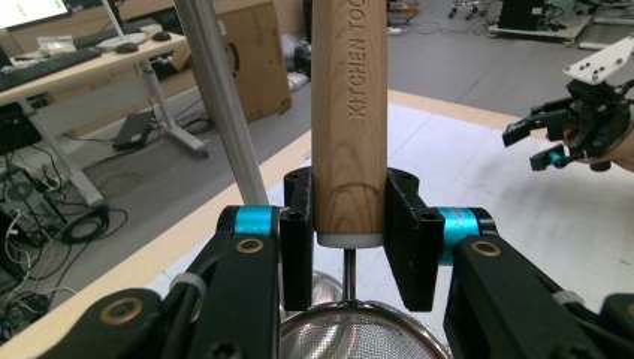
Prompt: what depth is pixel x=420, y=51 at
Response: 277.4 centimeters

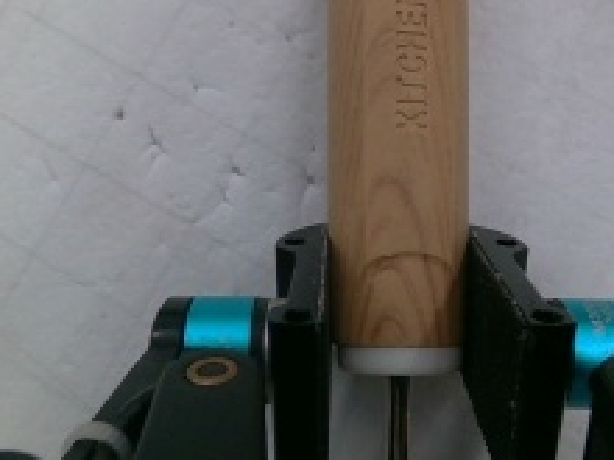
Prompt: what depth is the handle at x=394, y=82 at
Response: 8.4 centimeters

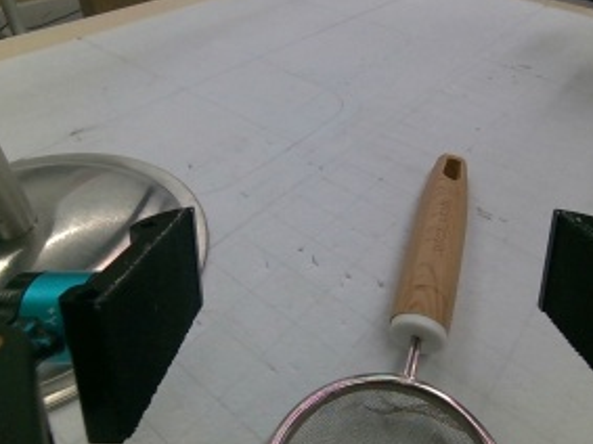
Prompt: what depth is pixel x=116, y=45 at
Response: 36.7 centimeters

